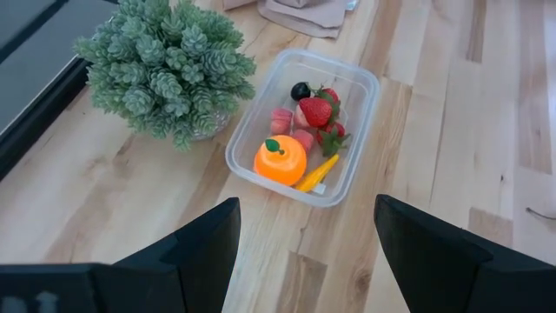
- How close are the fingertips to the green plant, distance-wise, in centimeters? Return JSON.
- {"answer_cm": 18.4}
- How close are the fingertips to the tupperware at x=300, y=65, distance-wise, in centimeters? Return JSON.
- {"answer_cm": 31.6}
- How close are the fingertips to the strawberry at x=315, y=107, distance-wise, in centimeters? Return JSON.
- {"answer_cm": 21.0}
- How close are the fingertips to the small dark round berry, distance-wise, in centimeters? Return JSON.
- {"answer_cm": 25.6}
